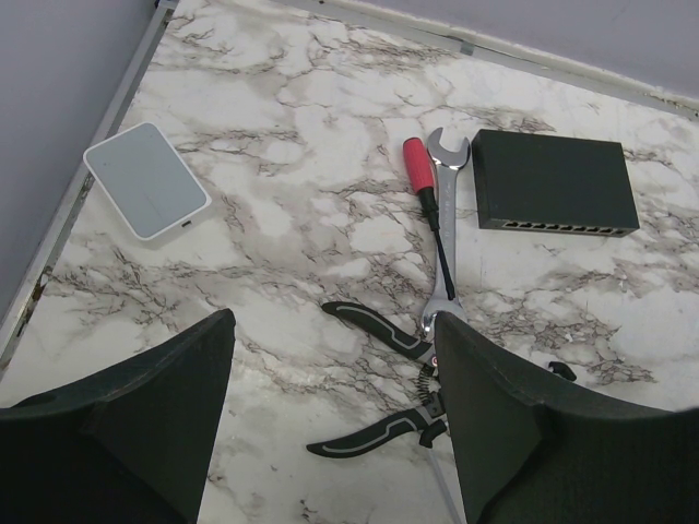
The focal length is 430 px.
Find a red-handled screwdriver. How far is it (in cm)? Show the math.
Location: (418, 164)
Edge pixels: (411, 138), (455, 292)
Apparent span = √((455 − 411)² + (292 − 138)²) = 160 px
Physical span ≈ 15.9 cm
Distance = focal length × physical span ÷ apparent span = 430 × 15.9 ÷ 160 = 42.7 cm
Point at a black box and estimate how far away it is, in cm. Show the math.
Location: (540, 182)
Edge pixels: (475, 178), (630, 187)
Apparent span = √((630 − 475)² + (187 − 178)²) = 155 px
Physical span ≈ 16.1 cm
Distance = focal length × physical span ÷ apparent span = 430 × 16.1 ÷ 155 = 44.7 cm
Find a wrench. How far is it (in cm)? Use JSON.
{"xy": [448, 161], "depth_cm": 43.4}
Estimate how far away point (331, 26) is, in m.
0.477
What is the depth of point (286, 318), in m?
0.366
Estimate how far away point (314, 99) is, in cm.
44.1
